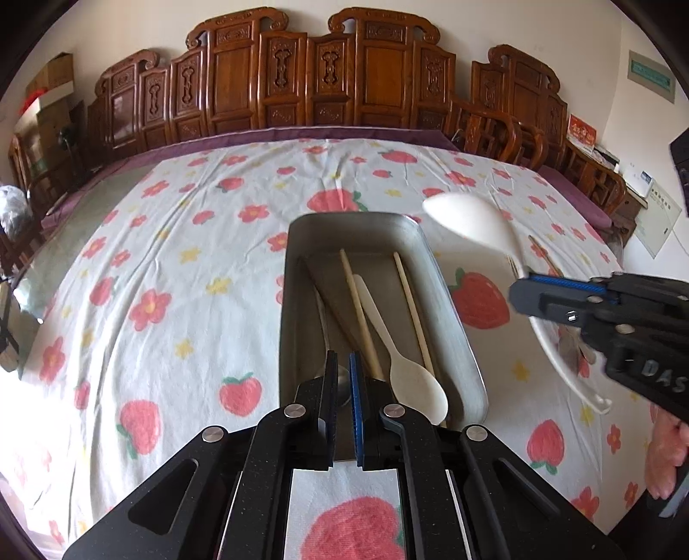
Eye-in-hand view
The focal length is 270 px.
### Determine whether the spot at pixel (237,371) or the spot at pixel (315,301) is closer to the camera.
the spot at pixel (237,371)

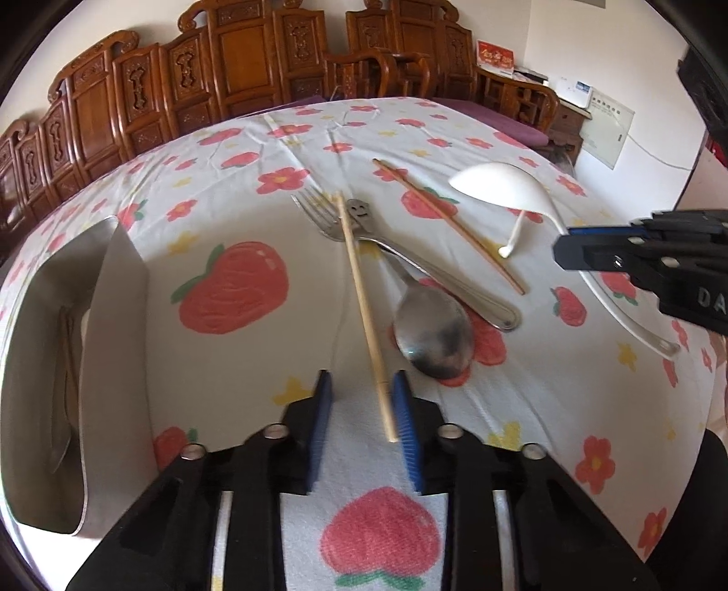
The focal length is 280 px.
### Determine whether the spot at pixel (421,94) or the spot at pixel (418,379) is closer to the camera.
the spot at pixel (418,379)

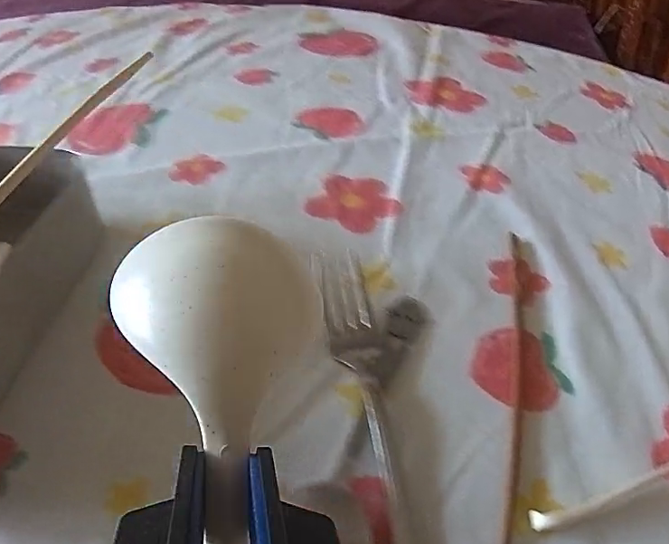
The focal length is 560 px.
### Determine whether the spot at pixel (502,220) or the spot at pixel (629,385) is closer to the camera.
the spot at pixel (629,385)

